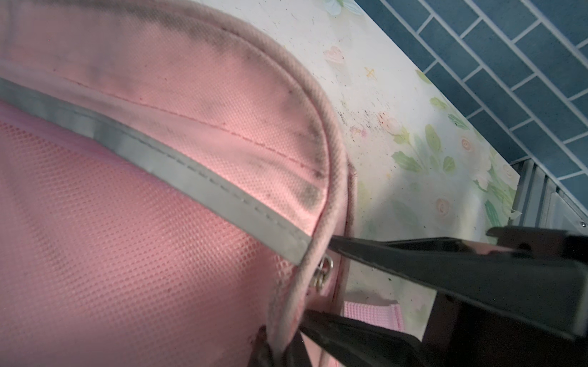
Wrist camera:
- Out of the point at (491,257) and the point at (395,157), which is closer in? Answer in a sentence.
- Comparing the point at (491,257) with the point at (395,157), the nearer to the camera is the point at (491,257).
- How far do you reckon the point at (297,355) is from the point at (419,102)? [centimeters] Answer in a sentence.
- The 3D distance between the point at (297,355) and the point at (419,102) comes to 46.0 cm.
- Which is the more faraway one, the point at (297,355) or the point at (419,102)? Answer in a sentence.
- Given the point at (297,355) and the point at (419,102), the farther one from the lens is the point at (419,102).
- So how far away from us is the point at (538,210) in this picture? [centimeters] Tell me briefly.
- The point at (538,210) is at a depth of 45.3 cm.
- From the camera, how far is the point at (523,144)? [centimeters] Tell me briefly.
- The point at (523,144) sits 50.8 cm from the camera.
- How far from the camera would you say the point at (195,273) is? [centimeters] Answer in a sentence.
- The distance from the camera to the point at (195,273) comes out to 8.7 cm.
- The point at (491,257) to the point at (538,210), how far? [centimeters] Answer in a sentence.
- The Euclidean distance from the point at (491,257) to the point at (538,210) measures 51.7 cm.
